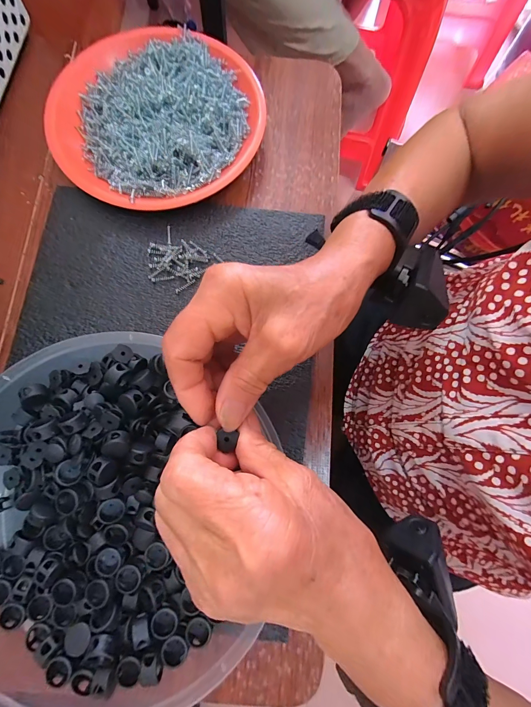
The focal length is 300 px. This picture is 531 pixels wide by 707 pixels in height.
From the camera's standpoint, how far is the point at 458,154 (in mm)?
217

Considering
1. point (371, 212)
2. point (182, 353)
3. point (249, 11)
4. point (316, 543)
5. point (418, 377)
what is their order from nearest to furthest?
point (316, 543) → point (182, 353) → point (371, 212) → point (418, 377) → point (249, 11)

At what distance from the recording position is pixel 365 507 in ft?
1.223

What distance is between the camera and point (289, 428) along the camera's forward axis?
0.788 ft

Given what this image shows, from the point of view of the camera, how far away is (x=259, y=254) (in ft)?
0.880

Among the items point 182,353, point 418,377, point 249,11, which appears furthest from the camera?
point 249,11

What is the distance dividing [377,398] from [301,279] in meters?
0.204

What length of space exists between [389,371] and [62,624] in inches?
13.02

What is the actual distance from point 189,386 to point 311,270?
0.088 metres

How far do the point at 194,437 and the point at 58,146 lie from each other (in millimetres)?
299

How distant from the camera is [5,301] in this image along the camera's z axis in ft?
0.869

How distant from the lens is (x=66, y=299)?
0.255 m

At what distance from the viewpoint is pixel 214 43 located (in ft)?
0.945

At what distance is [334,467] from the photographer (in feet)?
1.342

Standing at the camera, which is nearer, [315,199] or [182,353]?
[182,353]

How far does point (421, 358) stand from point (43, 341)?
32.6 cm

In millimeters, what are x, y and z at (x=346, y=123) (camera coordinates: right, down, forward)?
(193, -549, 709)

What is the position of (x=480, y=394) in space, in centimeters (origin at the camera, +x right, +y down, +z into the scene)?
(15.4, 2.9, 21.4)

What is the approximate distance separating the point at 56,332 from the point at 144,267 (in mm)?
91

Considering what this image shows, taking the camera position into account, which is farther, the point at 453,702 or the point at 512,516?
the point at 512,516

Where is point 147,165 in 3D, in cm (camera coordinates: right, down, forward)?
(-10.4, -16.6, 26.4)

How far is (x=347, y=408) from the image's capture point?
0.354 metres

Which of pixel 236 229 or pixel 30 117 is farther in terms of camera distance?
pixel 30 117
